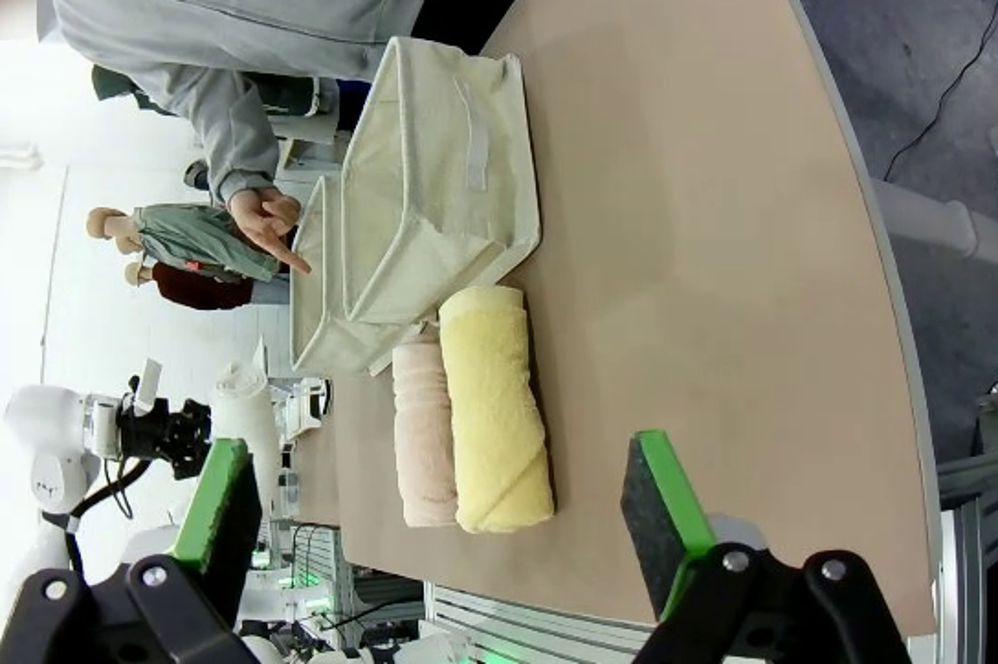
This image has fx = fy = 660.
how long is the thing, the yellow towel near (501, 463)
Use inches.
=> approx. 8.2 in
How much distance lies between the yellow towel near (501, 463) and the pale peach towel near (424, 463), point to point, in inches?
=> approx. 6.8 in
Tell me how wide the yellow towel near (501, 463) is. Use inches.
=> approx. 3.0 in
